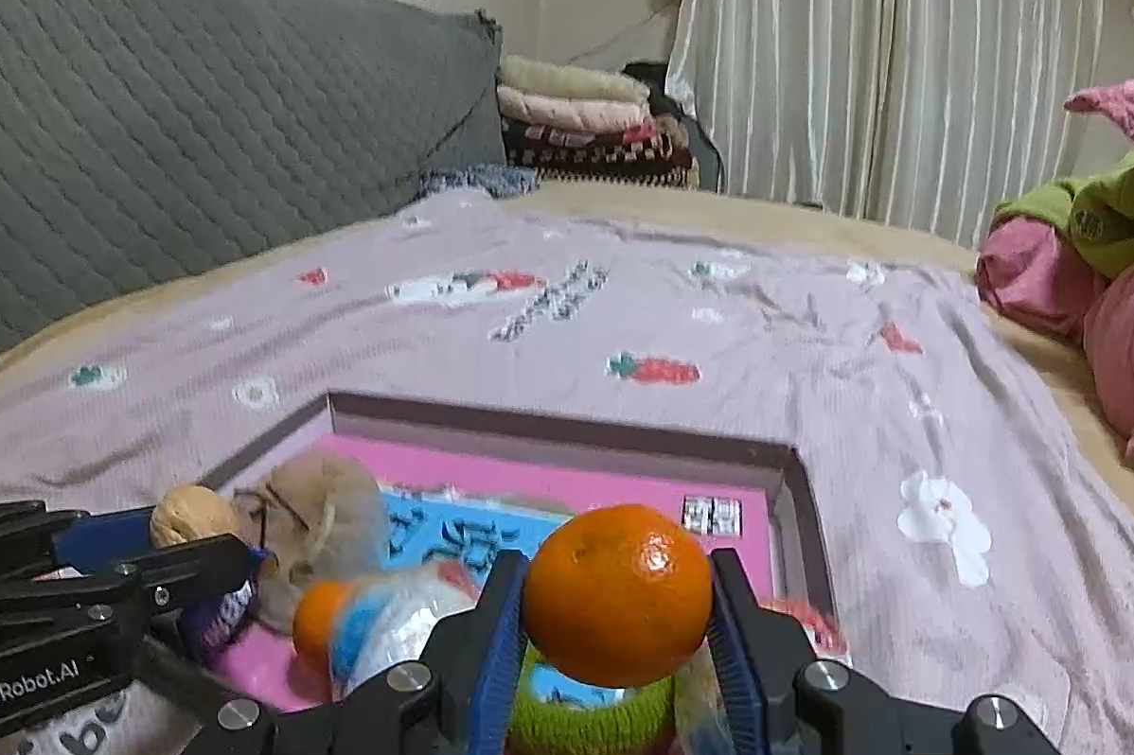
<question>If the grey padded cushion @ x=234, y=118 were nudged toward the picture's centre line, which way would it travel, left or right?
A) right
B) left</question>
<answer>A</answer>
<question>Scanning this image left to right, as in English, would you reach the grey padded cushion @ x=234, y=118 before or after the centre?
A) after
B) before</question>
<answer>B</answer>
